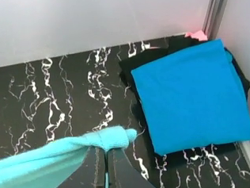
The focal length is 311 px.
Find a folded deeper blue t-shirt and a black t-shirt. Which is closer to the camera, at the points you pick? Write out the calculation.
Folded deeper blue t-shirt: at (194, 97), depth ≈ 61.5 cm
Black t-shirt: at (130, 63), depth ≈ 72.1 cm
Depths: 61.5 < 72.1
Closer to the camera: folded deeper blue t-shirt
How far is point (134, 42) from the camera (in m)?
0.807
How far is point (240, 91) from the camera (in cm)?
62.8
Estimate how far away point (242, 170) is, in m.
0.606
